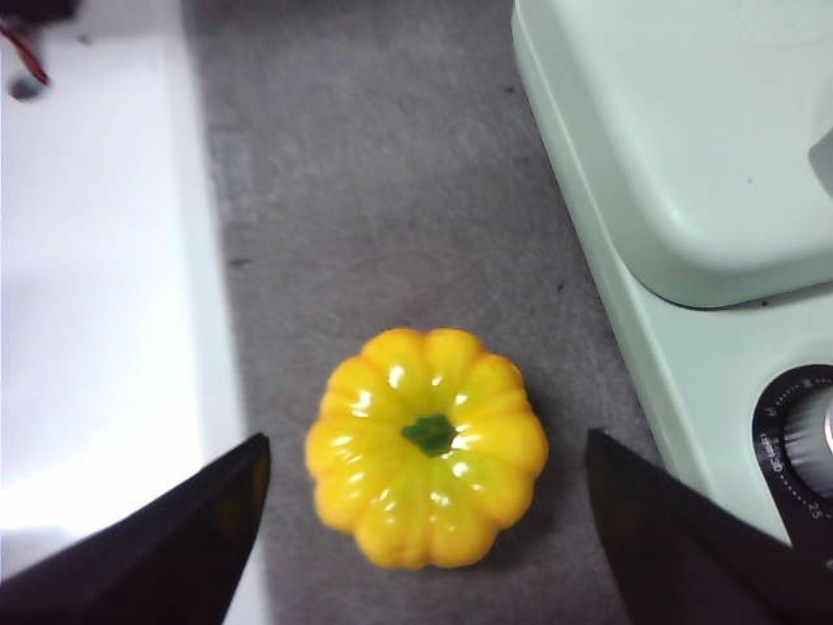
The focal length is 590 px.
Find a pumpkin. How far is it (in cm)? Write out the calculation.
Position in the image: (426, 445)
Edge pixels: (331, 375), (516, 520)
Apparent span = √((516 − 331)² + (520 − 375)²) = 235 px
True span ≈ 7.5 cm
Distance from the camera = focal length × true span ÷ apparent span = 590 × 7.5 ÷ 235 = 18.8 cm
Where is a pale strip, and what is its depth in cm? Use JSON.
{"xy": [106, 327], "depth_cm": 25.2}
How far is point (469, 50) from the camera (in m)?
0.31
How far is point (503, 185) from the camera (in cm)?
27.8
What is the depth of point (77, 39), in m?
0.31
